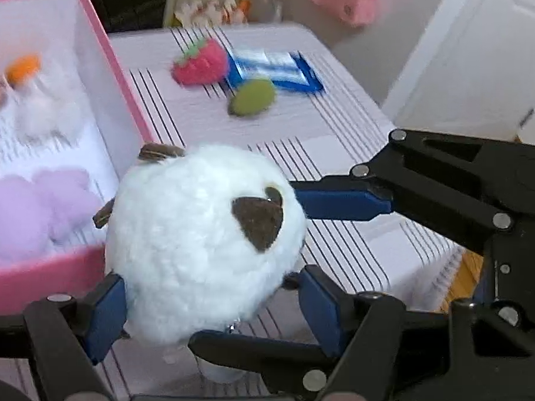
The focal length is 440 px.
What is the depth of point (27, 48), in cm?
41.5
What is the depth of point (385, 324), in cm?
8.9
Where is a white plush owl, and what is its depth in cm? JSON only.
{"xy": [201, 241], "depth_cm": 13.9}
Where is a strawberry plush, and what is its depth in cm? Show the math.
Location: (201, 64)
Edges: (183, 86), (223, 47)
Size in pixels = sqrt((223 - 183)**2 + (86 - 47)**2) = 56 px
Physical size ~ 6.3 cm
Depth = focal length * physical size / size in pixels = 440 * 6.3 / 56 = 49.5 cm
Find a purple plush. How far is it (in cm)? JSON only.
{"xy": [21, 212], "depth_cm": 30.2}
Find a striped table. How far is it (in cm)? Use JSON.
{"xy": [332, 141], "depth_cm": 49.0}
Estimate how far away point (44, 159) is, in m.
0.382
